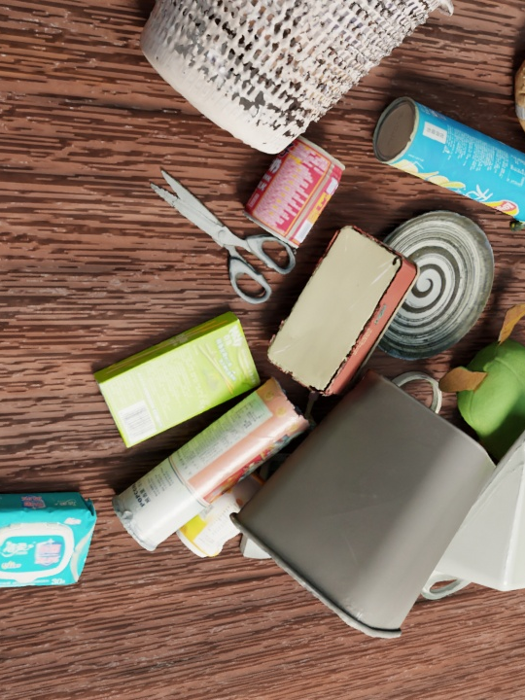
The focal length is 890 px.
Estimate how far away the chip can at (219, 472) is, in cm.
94.7
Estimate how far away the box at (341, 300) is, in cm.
92.9
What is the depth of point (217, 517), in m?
0.963
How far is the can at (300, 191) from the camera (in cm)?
87.5
